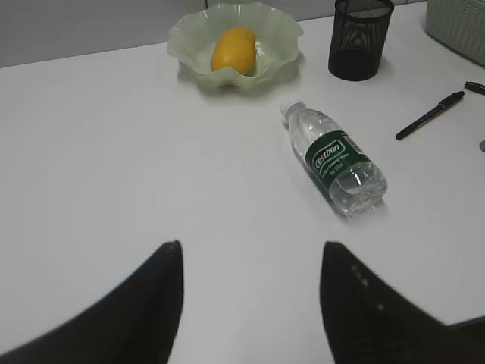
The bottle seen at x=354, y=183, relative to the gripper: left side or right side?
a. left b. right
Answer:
b
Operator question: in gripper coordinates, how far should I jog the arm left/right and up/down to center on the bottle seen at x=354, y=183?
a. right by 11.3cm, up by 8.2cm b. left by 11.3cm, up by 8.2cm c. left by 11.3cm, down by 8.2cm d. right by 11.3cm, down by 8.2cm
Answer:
d
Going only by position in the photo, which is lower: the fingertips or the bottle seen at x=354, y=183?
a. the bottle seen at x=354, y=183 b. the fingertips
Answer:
b
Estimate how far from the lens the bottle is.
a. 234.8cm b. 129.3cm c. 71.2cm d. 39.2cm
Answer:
d
